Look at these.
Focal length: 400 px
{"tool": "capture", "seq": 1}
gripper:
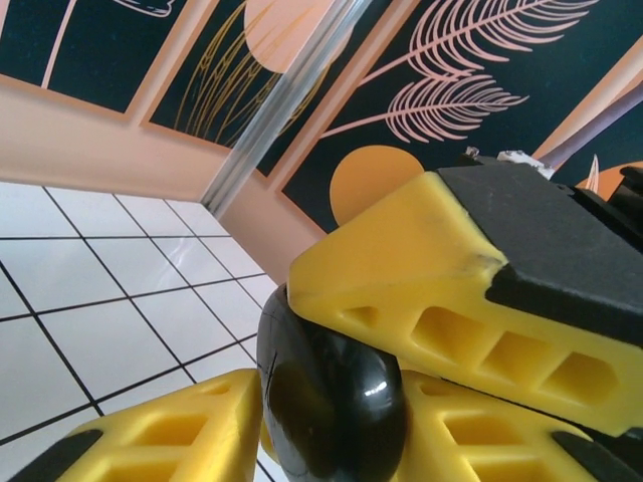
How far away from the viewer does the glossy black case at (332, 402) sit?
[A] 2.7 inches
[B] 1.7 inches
[A] 2.7 inches
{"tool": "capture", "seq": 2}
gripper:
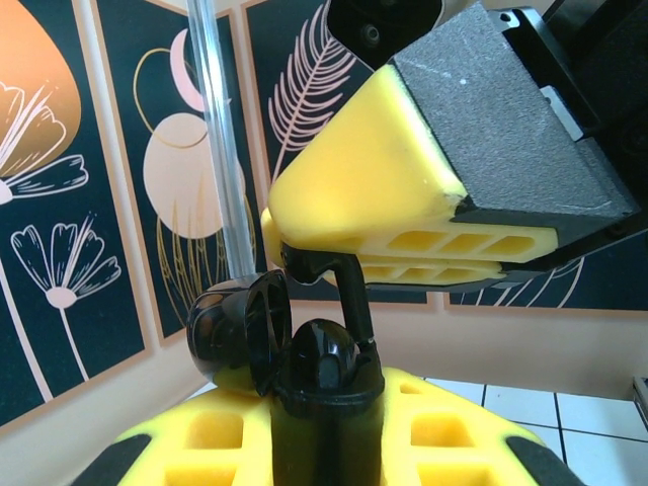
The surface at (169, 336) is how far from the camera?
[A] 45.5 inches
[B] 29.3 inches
[B] 29.3 inches
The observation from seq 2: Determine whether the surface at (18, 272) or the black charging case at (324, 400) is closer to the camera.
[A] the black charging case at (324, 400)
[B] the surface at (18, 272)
[A] the black charging case at (324, 400)
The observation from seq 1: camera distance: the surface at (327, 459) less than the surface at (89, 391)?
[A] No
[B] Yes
[B] Yes
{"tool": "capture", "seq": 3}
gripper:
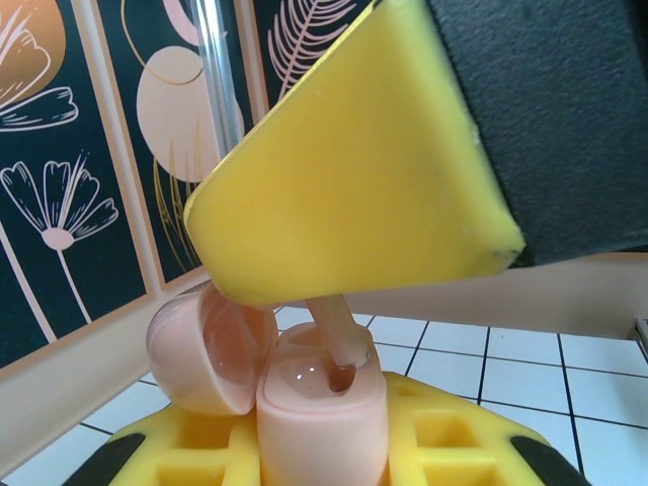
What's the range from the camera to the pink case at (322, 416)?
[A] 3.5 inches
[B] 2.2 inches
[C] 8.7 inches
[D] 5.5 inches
[B] 2.2 inches
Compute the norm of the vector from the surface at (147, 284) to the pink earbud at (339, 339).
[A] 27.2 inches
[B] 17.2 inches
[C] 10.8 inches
[A] 27.2 inches
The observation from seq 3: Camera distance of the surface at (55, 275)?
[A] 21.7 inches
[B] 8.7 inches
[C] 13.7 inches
[A] 21.7 inches
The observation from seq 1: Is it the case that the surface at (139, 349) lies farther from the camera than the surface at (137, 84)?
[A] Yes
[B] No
[B] No
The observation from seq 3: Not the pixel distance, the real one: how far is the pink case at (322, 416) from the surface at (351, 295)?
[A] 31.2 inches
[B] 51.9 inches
[A] 31.2 inches
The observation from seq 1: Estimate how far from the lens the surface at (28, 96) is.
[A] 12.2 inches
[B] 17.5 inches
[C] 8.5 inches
[B] 17.5 inches
